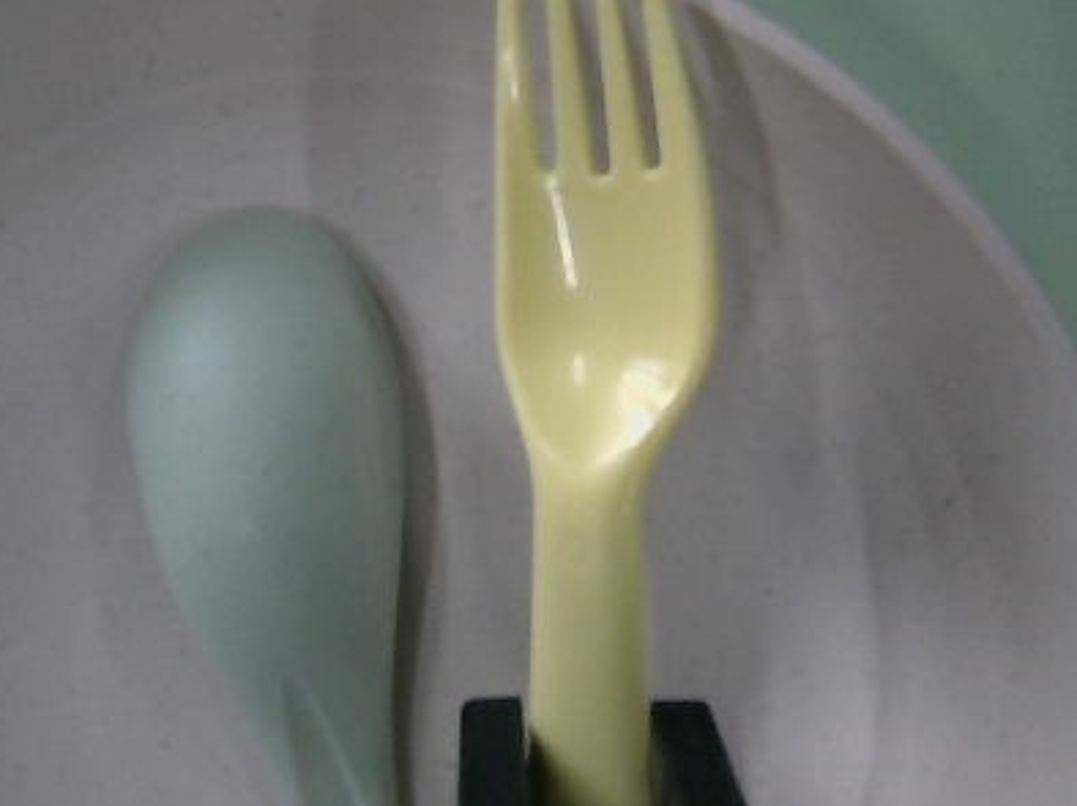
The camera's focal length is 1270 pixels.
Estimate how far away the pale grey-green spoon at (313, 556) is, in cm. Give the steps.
Real span: about 3.2 cm
Opposite edges: (157, 556), (405, 556)
Apparent span = 405 - 157 = 248 px
Depth = focal length * real span / apparent span = 1270 * 3.2 / 248 = 16.4 cm
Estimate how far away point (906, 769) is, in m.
0.169
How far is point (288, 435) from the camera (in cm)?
15.8
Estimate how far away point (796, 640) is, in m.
0.171
